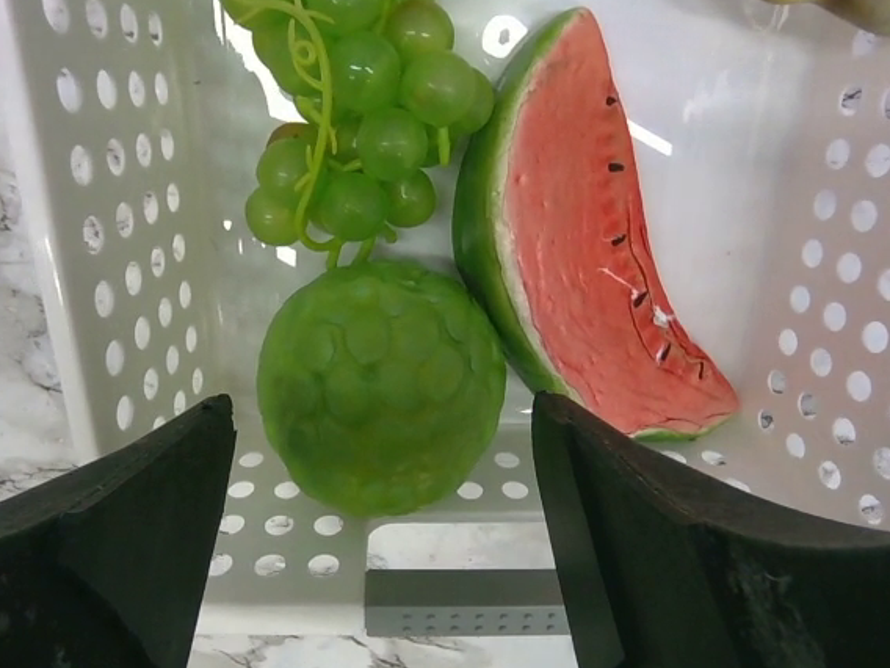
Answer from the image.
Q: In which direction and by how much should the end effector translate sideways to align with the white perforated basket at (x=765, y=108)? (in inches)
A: Right by 4.7 inches
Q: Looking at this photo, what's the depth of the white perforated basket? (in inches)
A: About 7.5 inches
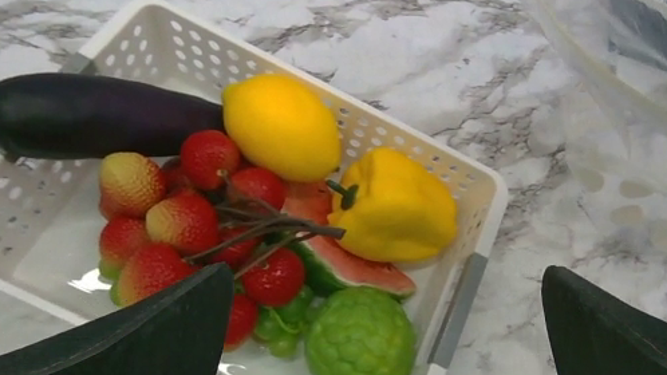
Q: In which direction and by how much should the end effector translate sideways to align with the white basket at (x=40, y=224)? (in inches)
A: Left by 9.8 inches
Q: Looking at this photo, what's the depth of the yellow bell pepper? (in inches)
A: About 14.0 inches
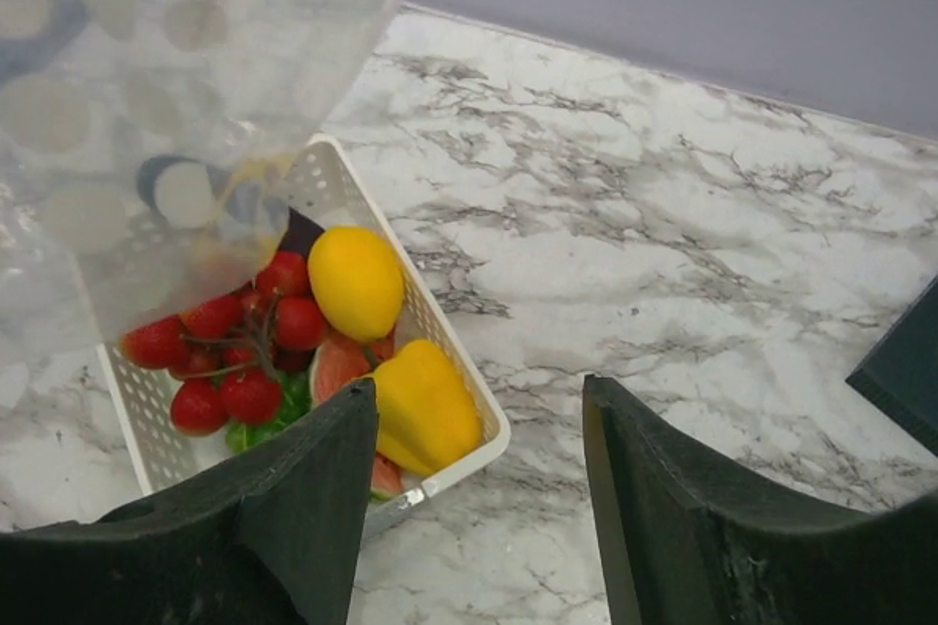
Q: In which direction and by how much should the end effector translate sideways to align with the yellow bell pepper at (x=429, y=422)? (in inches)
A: Left by 1.7 inches
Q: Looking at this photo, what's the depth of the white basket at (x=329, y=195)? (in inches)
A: About 20.9 inches
